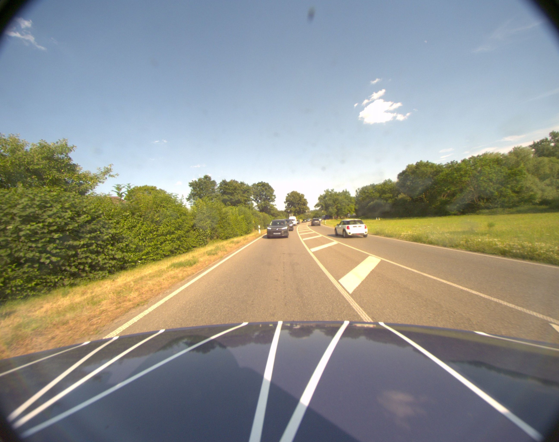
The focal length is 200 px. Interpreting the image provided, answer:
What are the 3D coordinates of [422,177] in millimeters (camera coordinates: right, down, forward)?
(43495, -14018, 60218)

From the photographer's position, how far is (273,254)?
9.76 meters

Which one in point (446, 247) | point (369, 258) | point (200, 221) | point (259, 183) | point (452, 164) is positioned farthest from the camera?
point (259, 183)

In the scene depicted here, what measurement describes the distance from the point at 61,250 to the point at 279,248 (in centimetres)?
853

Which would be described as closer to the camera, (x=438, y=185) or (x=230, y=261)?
(x=230, y=261)

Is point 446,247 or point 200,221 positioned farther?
point 200,221

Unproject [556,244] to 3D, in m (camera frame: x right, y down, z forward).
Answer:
(10.32, 0.79, 7.33)

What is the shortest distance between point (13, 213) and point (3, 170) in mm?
2499

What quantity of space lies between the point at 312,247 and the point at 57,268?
388 inches

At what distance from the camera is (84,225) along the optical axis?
203 inches

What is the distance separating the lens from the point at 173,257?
9.80 m

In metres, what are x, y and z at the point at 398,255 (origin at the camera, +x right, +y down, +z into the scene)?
(4.94, 1.36, 8.23)

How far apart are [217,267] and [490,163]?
64.6m

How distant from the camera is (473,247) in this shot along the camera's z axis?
8276mm

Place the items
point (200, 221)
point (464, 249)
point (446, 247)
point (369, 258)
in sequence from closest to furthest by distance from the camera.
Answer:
point (369, 258) → point (464, 249) → point (446, 247) → point (200, 221)

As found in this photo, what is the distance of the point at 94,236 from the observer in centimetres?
629

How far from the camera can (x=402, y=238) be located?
1321cm

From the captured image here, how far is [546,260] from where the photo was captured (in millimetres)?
6092

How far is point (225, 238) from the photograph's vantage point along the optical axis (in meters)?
16.1

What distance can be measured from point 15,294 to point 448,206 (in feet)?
215

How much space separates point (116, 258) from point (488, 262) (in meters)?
12.5

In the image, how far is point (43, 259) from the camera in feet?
16.0

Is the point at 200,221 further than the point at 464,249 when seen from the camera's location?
Yes
